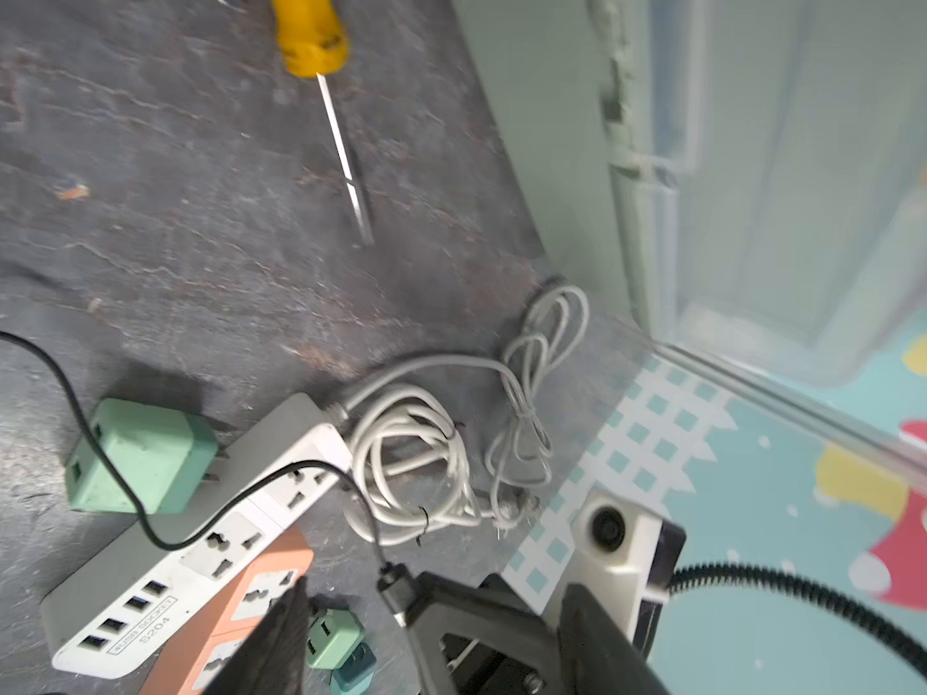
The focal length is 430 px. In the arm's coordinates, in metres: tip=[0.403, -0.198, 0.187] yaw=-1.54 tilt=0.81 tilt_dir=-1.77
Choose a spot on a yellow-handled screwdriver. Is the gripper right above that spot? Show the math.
Yellow-handled screwdriver: at (312, 33)
Where the gripper would land: (159, 331)
Error right in the picture ≈ 0.075 m
Error up in the picture ≈ 0.099 m
Picture right, in the arm's axes = (cos(yaw), sin(yaw)) = (cos(-1.54), sin(-1.54)) = (0.031, -1.000)
Picture up, in the arm's axes = (-sin(yaw), cos(yaw)) = (1.000, 0.031)
Move = error right × picture right + error up × picture up = 0.075 × (0.031, -1.000) + 0.099 × (1.000, 0.031) = (0.101, -0.072) m
Target = tip + move = (0.403, -0.198) + (0.101, -0.072) = (0.504, -0.270) m
Distance to move = √(0.101² + (-0.072)²) = 0.124 m
Lined up (within 0.02 m)? 0.124 ≥ 0.02, so no
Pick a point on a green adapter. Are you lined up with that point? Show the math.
Green adapter: at (135, 467)
Where the gripper would land: (159, 331)
Error right in the picture ≈ -0.032 m
Error up in the picture ≈ -0.040 m
Picture right, in the arm's axes = (cos(yaw), sin(yaw)) = (cos(-1.54), sin(-1.54)) = (0.031, -1.000)
Picture up, in the arm's axes = (-sin(yaw), cos(yaw)) = (1.000, 0.031)
Move = error right × picture right + error up × picture up = -0.032 × (0.031, -1.000) + (-0.040) × (1.000, 0.031) = (-0.041, 0.031) m
Target = tip + move = (0.403, -0.198) + (-0.041, 0.031) = (0.362, -0.167) m
Distance to move = √((-0.041)² + 0.031²) = 0.051 m
Lined up (within 0.02 m)? 0.051 ≥ 0.02, so no
